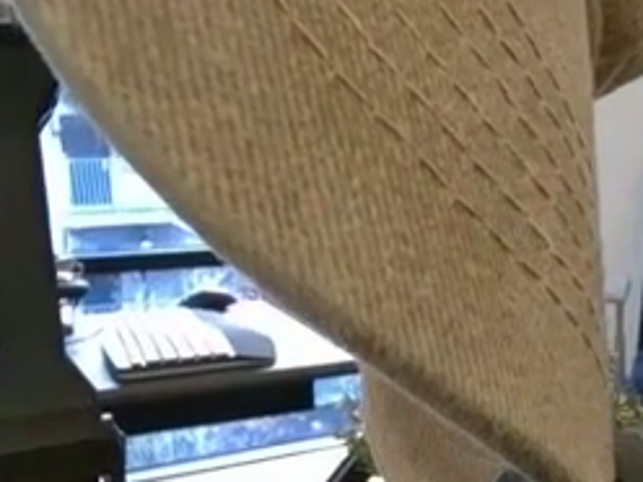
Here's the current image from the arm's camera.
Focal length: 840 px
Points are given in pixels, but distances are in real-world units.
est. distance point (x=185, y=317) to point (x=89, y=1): 1185 millimetres
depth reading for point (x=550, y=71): 94 millimetres
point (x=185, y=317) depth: 1248 millimetres
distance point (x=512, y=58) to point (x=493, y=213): 18 millimetres
